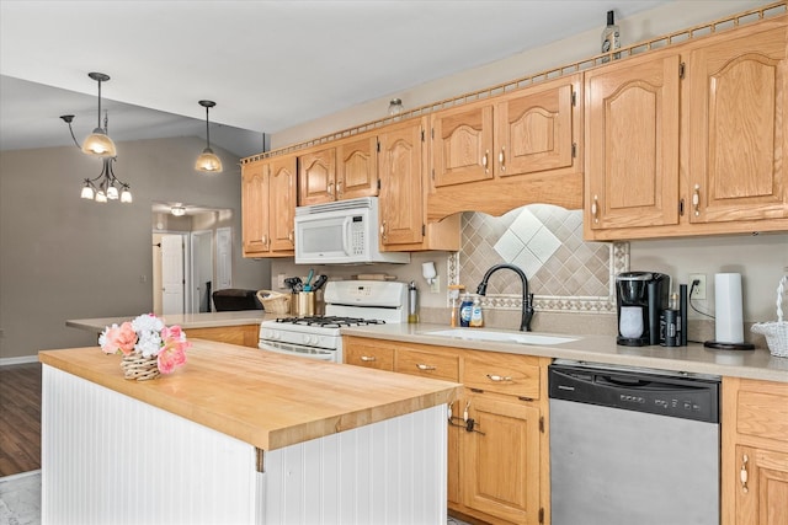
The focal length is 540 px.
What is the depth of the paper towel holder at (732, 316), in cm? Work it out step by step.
Edge pixels: (730, 272), (730, 350)
True size ~ 30.4 cm
Apparent size = 350 - 272 = 78 px
Distance = focal length * true size / apparent size = 540 * 30.4 / 78 = 210.5 cm
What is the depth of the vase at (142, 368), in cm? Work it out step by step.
Edge pixels: (121, 366), (158, 366)
True size ~ 11.0 cm
Apparent size = 158 - 121 = 37 px
Distance = focal length * true size / apparent size = 540 * 11.0 / 37 = 160.5 cm
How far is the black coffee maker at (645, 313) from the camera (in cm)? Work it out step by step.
Edge pixels: (642, 271), (642, 346)
True size ~ 31.7 cm
Apparent size = 346 - 271 = 75 px
Distance = focal length * true size / apparent size = 540 * 31.7 / 75 = 228.2 cm
